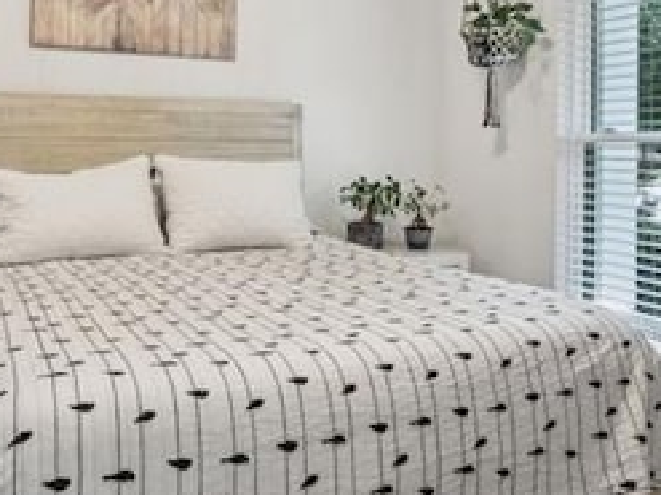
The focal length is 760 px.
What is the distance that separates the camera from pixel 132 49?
3271 millimetres

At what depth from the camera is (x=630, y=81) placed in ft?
10.5

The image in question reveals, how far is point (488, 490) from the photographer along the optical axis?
1557 mm

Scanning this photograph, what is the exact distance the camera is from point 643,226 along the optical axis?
318 cm

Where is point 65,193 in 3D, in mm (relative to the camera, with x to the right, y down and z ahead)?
(-969, -204, 2755)

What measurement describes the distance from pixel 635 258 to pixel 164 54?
86.8 inches

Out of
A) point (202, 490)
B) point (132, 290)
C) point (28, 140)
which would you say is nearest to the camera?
point (202, 490)

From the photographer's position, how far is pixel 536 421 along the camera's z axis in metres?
1.63

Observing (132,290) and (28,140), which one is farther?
(28,140)

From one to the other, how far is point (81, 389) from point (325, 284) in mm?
1047

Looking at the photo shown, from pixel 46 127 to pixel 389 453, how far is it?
2233mm

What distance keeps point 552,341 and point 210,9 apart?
94.4 inches

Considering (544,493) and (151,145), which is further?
(151,145)

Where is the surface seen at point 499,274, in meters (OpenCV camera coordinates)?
(0.81, 0.11, 3.78)

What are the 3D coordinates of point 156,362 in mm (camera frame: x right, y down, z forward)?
(-314, 200, 1394)

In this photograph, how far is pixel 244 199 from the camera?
3001 millimetres

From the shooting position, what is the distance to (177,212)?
295 centimetres

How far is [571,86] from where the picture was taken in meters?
3.37

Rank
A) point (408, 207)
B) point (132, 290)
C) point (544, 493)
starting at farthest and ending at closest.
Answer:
point (408, 207) → point (132, 290) → point (544, 493)

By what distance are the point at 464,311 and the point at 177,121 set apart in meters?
1.92

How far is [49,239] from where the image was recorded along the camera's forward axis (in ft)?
8.68

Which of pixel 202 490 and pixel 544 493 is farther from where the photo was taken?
pixel 544 493

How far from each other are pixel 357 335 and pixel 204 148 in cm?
199
